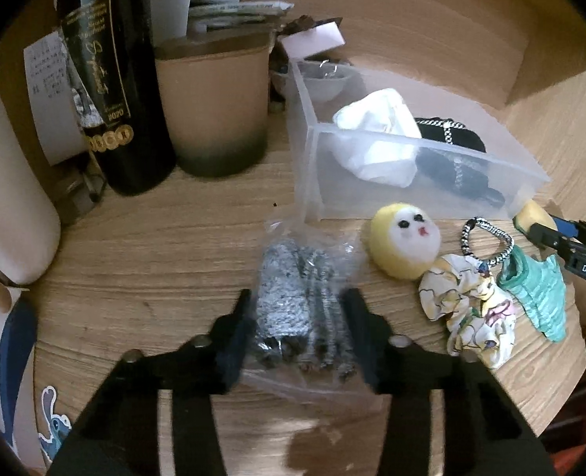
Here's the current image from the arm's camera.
Question: How far is the spot at pixel <417, 191> to the spot at pixel <312, 323> in millimetres?
Answer: Approximately 114 mm

Question: From where this photo was taken, how far away is the spot at pixel <434, 134> in millimetres?
Answer: Approximately 200 mm

Question: The spot at pixel <228, 90> is how far from the camera in millimetres?
Answer: Approximately 132 mm

Question: Tell me the distance between the camera and the spot at pixel <462, 173>. Measure in millimetres.
Answer: Approximately 132 mm

Question: How far is the spot at pixel <205, 250> from where the picture was taken in millimetres?
Answer: Approximately 150 mm

